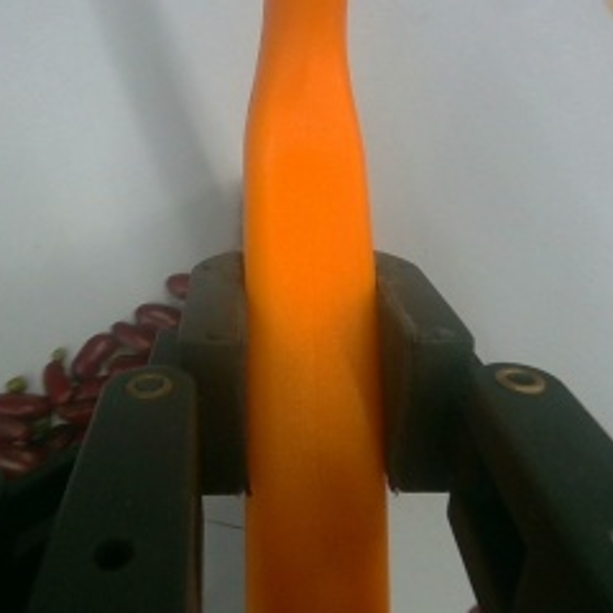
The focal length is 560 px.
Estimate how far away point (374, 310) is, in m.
0.089
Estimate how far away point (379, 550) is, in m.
0.085
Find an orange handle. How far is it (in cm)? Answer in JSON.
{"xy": [315, 504], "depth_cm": 8.3}
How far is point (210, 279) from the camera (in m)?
0.097
